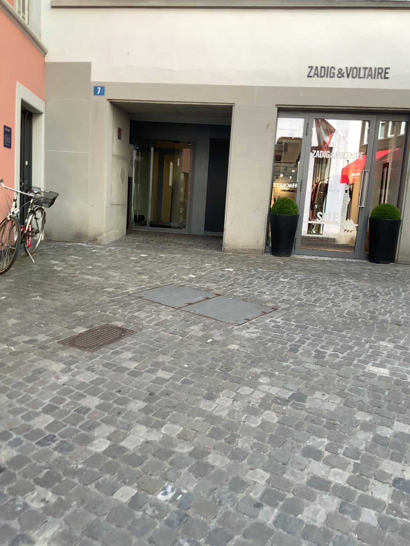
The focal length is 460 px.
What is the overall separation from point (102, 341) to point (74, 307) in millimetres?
953

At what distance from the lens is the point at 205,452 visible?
2150 millimetres

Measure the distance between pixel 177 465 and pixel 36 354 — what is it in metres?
1.58

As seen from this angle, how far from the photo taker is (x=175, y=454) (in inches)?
83.7

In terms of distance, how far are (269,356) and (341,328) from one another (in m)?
0.98

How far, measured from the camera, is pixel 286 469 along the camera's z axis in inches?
80.7

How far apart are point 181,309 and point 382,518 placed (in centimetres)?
278

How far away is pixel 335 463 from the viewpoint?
2105 mm

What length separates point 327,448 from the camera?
222 centimetres

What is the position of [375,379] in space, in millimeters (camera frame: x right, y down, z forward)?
(1111, 708, 2975)

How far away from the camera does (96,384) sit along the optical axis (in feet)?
9.14

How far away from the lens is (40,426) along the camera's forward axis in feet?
7.62

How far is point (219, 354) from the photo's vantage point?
3307 millimetres

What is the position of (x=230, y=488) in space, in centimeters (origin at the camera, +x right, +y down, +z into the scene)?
(10, 91, 191)

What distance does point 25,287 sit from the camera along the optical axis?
4855 millimetres

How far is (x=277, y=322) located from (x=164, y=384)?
1.56 meters

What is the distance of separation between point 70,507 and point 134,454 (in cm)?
40

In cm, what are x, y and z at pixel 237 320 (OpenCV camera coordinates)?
(28, 44, 408)
